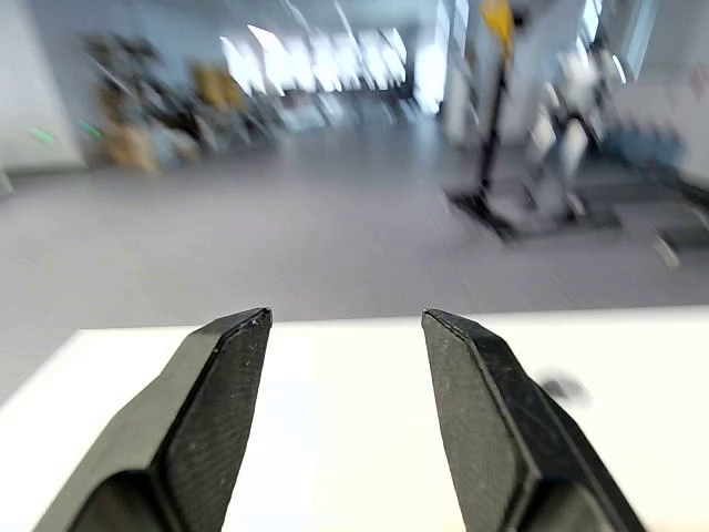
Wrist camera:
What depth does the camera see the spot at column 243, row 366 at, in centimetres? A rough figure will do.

8

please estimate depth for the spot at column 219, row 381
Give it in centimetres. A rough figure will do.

7

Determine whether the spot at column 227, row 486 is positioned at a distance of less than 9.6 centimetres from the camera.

yes

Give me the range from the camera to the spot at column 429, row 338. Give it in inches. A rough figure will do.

4

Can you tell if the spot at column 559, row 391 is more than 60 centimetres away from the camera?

no

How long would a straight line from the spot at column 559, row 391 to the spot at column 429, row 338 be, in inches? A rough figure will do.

16

